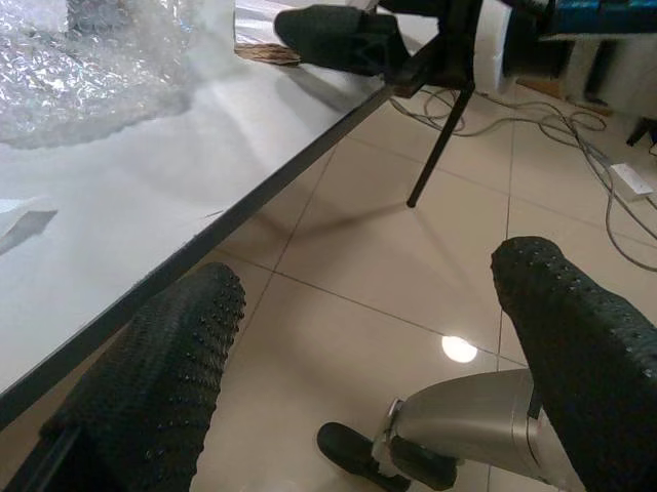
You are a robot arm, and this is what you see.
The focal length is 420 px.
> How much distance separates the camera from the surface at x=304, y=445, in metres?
That's 0.767 metres.
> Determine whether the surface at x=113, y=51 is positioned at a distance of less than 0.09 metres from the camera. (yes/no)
No
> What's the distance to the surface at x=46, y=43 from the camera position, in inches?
Around 6.9 inches.
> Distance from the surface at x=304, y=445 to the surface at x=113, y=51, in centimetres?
73.7 centimetres or so.
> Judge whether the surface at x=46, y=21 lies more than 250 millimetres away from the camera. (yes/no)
No
